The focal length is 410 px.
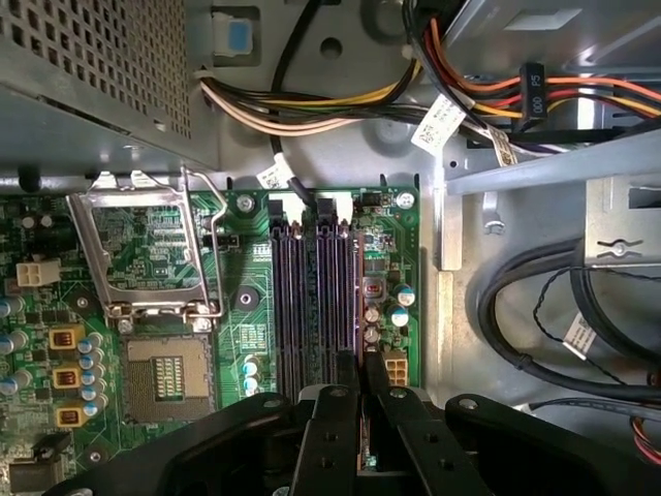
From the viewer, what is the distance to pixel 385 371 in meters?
0.15

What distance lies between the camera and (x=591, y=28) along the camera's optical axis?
5.17 inches

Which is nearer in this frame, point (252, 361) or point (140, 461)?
point (140, 461)

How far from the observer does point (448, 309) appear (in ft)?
0.67

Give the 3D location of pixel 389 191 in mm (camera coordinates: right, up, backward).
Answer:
(27, 28, -186)

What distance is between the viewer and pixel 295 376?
0.19m

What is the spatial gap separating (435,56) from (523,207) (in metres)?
0.10

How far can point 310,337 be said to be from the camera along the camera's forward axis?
0.606ft

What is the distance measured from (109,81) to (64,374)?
0.485ft

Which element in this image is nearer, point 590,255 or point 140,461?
point 140,461

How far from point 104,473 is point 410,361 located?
14.3 centimetres

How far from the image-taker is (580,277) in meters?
0.18

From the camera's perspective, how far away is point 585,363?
20.7cm

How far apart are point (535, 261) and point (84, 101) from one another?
0.631 ft

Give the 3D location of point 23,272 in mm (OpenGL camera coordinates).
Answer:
(-133, -8, -174)

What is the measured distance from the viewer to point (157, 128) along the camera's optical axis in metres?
0.12

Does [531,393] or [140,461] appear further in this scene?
[531,393]
